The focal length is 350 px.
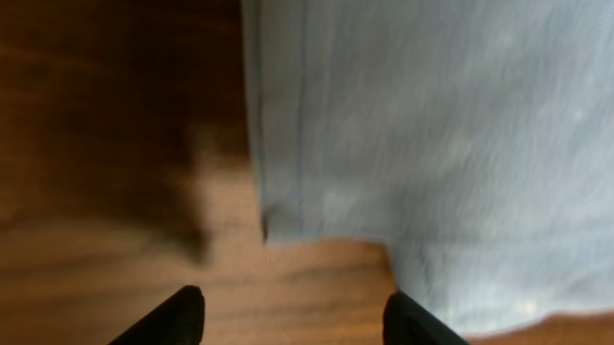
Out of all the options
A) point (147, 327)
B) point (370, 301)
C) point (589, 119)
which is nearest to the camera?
point (147, 327)

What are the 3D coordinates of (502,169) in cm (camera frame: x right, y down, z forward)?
(5.4, -0.1, 9.9)

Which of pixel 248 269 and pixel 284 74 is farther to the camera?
pixel 248 269

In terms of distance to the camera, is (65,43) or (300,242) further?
(300,242)

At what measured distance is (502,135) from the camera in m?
0.093

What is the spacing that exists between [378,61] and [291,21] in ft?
0.069

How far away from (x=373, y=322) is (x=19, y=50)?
128mm

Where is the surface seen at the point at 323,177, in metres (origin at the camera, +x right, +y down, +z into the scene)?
(0.004, 0.001, 0.092)

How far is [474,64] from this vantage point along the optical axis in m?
0.082

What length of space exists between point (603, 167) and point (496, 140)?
0.123 feet

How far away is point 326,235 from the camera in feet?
0.339

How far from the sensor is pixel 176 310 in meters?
0.076

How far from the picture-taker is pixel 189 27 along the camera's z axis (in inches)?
2.81

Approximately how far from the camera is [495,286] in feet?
0.386

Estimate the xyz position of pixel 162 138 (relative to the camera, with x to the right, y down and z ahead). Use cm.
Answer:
(-3.4, -0.8, 8.2)

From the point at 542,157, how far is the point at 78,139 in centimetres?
11.9

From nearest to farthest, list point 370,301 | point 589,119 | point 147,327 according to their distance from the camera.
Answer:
1. point 147,327
2. point 589,119
3. point 370,301

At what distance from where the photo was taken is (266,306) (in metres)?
0.116

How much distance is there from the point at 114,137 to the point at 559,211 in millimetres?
127

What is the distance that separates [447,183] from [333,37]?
51 millimetres

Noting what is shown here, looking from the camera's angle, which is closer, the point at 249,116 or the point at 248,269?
the point at 249,116

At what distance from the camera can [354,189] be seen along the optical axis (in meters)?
0.096

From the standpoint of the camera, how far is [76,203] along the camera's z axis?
0.088 meters
